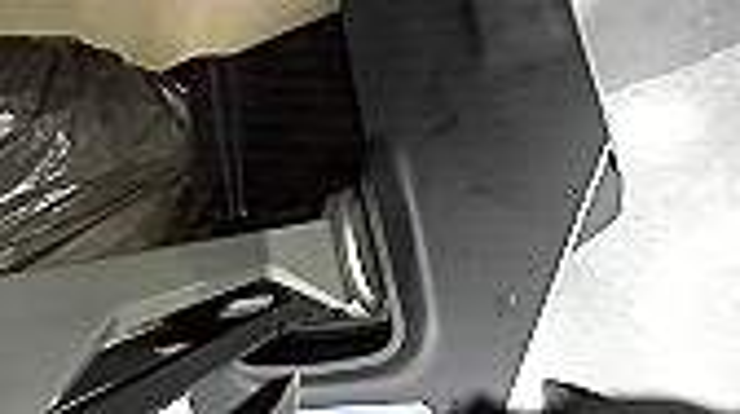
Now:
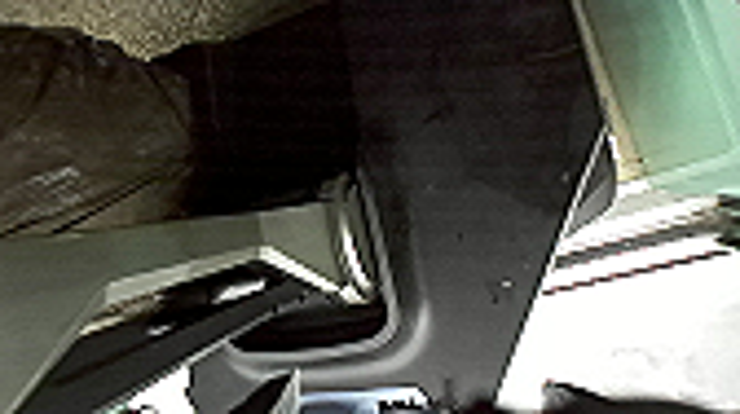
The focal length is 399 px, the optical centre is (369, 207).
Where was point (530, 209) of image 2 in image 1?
[536, 222]
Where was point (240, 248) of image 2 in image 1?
[245, 268]
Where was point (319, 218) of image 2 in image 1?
[324, 235]
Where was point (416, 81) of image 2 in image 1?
[420, 94]
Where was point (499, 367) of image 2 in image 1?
[508, 378]
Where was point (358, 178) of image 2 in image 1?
[363, 191]
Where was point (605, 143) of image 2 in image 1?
[610, 158]
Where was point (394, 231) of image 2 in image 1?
[398, 245]
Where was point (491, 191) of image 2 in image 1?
[496, 205]
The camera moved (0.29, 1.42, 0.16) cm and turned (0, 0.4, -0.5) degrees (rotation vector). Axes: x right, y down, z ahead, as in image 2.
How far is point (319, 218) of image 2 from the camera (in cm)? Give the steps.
In image 1: (324, 235)
Lens distortion: small
With the camera's turn undone = (324, 235) rotated by (0, -0.4, 0.5) degrees = (321, 235)
Parallax in y = 235 - 218 = 17 px
Pixels from centre = 235 - 207 = 28 px
Depth = (focal length * move down - pixels from centre * move ahead) / parallax = (399 * 1.42 - 28 * 0.16) / 17 = (566.58 - 4.48) / 17 = 562.1 / 17 = 33.1 cm
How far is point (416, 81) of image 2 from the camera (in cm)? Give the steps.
In image 1: (420, 94)
Lens distortion: small
With the camera's turn undone = (420, 94) rotated by (0, -0.4, 0.5) degrees = (418, 95)
Parallax in y = 95 - 81 = 14 px
Pixels from centre = 95 - 207 = -112 px
Depth = (focal length * move down - pixels from centre * move ahead) / parallax = (399 * 1.42 - (-112) * 0.16) / 14 = (566.58 - (-17.92)) / 14 = 584.5 / 14 = 41.8 cm
